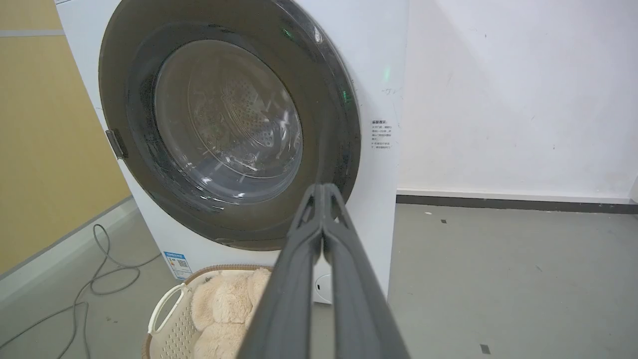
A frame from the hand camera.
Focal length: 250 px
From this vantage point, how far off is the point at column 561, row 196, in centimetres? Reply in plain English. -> Relative to the camera, the point at column 561, row 196 sits at a depth of 84.2 centimetres.
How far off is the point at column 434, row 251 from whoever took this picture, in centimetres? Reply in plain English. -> Along the camera's viewing axis, the point at column 434, row 251 is 77.2 centimetres out.
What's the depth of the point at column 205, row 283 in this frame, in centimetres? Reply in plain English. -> Relative to the camera, the point at column 205, row 283 sits at a depth of 56.6 centimetres.
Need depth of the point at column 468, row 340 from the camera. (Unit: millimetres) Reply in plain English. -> The camera sees the point at column 468, row 340 at a depth of 535 millimetres.
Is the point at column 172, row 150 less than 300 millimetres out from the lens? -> no
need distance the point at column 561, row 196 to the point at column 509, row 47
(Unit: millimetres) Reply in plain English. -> The distance separating the point at column 561, row 196 and the point at column 509, row 47 is roughly 572 millimetres.
